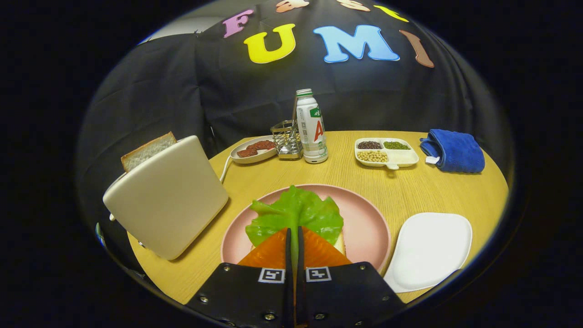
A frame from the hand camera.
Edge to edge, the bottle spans 0.060 metres.
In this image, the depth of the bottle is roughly 0.323 metres.
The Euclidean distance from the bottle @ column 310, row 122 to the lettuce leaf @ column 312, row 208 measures 0.232 metres.
